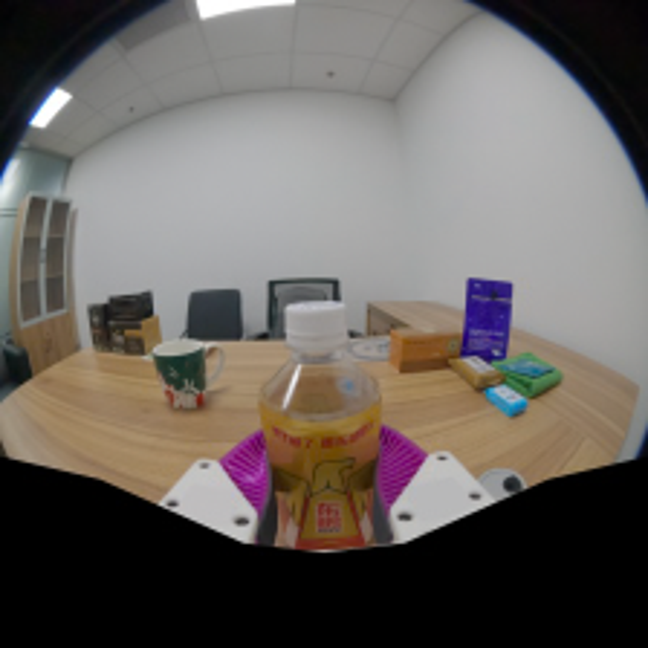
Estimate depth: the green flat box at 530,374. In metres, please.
0.347 m.
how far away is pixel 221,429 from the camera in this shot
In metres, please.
0.302 m.
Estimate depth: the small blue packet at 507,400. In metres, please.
0.300 m.
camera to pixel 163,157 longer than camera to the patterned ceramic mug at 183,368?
Yes.
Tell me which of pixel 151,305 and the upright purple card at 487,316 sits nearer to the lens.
The upright purple card at 487,316.
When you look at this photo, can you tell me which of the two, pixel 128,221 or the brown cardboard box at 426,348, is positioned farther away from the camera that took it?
Pixel 128,221.
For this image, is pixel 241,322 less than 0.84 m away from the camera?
No.
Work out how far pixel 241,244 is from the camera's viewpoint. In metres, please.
1.674 m.
